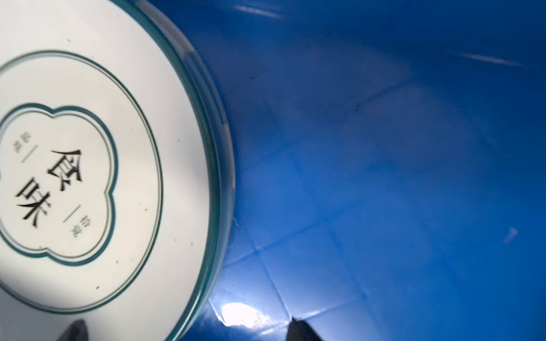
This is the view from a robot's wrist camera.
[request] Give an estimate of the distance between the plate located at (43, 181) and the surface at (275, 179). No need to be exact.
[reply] about 12cm
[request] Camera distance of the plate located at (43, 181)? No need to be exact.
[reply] about 15cm
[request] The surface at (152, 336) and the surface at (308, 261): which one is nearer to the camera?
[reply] the surface at (152, 336)
